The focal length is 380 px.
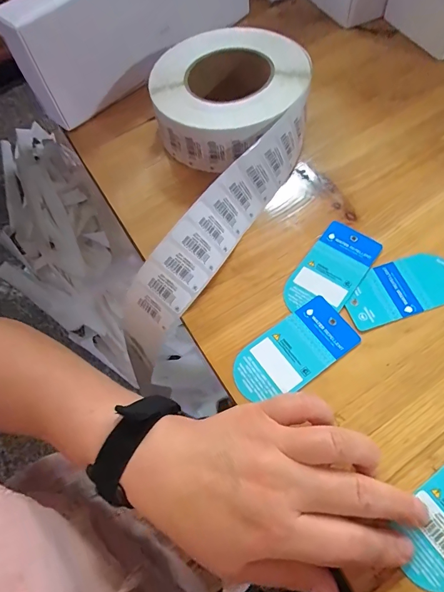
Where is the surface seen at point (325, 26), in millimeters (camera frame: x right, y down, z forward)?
(123, -321, 450)

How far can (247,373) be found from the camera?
10.68 inches

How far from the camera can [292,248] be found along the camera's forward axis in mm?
315

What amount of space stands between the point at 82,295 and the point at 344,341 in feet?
3.49

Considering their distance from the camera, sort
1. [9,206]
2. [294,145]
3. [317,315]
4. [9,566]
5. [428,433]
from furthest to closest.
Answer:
[9,206]
[294,145]
[317,315]
[428,433]
[9,566]

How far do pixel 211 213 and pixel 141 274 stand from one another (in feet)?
0.25

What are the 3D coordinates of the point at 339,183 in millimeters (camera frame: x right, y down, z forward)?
(106, -102, 342)

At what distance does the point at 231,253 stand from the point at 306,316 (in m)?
0.08

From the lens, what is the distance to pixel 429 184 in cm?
33.9

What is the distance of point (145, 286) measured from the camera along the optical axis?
300mm

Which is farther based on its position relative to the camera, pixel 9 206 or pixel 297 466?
pixel 9 206

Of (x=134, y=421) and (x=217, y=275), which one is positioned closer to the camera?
(x=134, y=421)

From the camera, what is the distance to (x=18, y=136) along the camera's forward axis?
4.694 ft

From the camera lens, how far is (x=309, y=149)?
1.185 ft

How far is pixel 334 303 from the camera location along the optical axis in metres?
0.29

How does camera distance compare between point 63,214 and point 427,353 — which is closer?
point 427,353

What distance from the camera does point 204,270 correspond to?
0.30 meters

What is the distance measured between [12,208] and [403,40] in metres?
1.30

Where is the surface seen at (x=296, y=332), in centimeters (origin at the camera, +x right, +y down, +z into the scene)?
(5.6, 2.7, 28.2)

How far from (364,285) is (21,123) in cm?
186.9

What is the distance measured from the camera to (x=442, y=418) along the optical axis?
0.822ft

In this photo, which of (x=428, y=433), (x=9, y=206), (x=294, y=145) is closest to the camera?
(x=428, y=433)

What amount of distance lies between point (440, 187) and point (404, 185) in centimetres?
3.1
